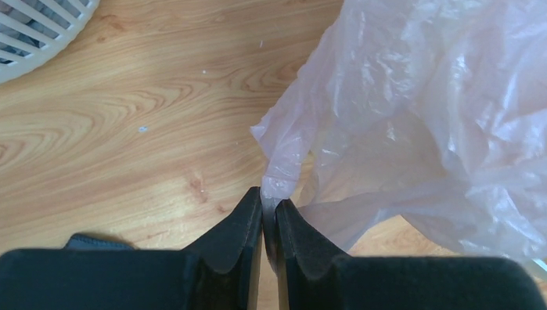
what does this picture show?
A black gripper holding a crumpled, see-through plastic bag over a light wood-grain surface, with part of a white slatted plastic item in the top left corner.
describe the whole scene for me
A black gripper at the bottom of the frame is pinching part of a thin, translucent whitish plastic bag, which spreads out to the right. Below it is a light wood-grain surface with a few small specks on it. Part of a white slatted plastic item shows in the top left corner, and a small dark object sits at the lower left.
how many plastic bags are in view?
Just one
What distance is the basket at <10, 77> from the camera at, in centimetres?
27.2 cm
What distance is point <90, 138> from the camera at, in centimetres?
32.6 cm
